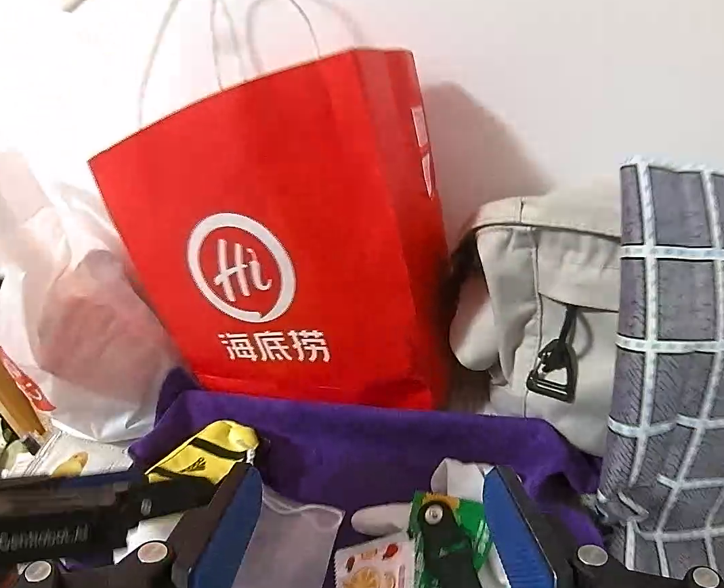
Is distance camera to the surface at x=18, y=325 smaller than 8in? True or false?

false

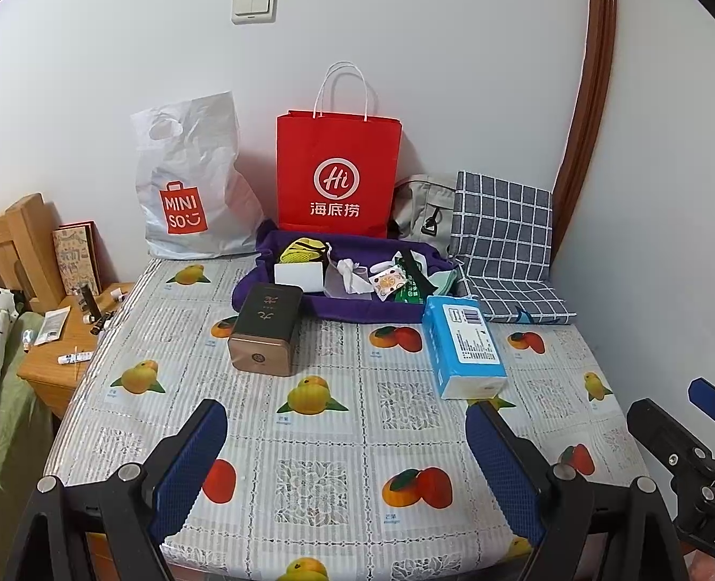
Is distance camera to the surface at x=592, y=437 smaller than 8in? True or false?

false

